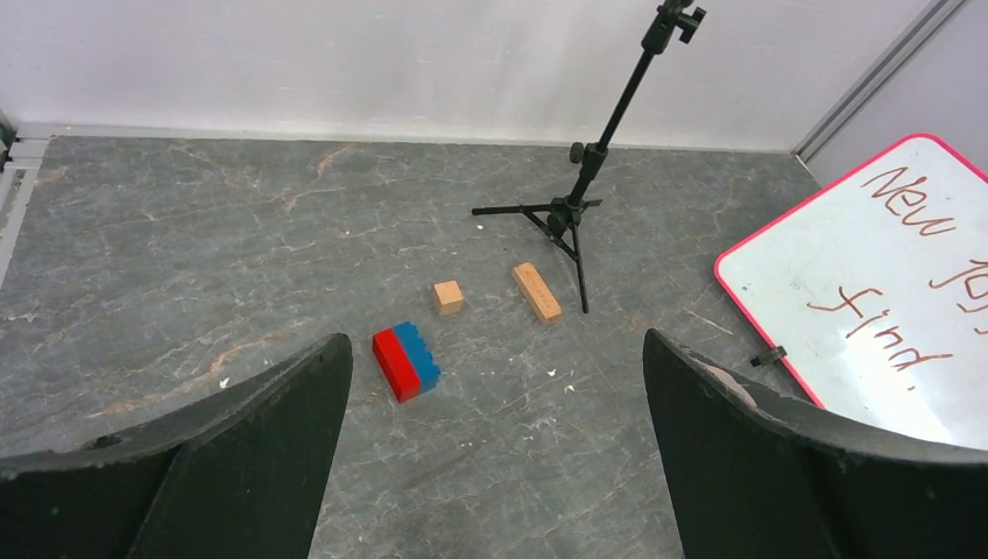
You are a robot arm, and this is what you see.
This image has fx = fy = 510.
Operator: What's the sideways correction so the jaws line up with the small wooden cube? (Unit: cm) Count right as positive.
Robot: -5.3
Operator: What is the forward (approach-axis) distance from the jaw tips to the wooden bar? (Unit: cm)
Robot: 27.6
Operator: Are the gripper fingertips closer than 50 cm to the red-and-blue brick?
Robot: Yes
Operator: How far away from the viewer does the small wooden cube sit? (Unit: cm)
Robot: 52.9
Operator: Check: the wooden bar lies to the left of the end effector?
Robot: No
